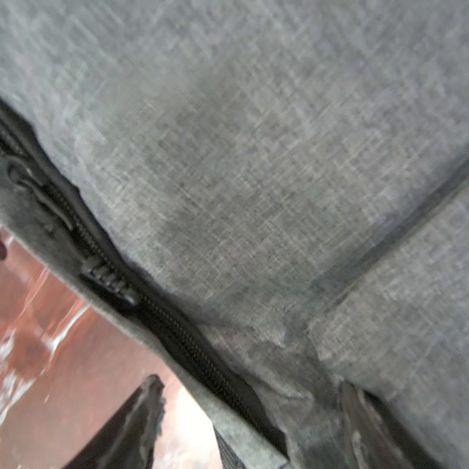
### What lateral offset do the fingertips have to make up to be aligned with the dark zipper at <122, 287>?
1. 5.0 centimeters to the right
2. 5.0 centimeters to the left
2

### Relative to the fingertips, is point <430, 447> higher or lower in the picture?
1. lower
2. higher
1

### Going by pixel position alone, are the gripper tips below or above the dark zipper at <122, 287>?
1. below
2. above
1

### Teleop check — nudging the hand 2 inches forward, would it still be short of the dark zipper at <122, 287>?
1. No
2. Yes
1

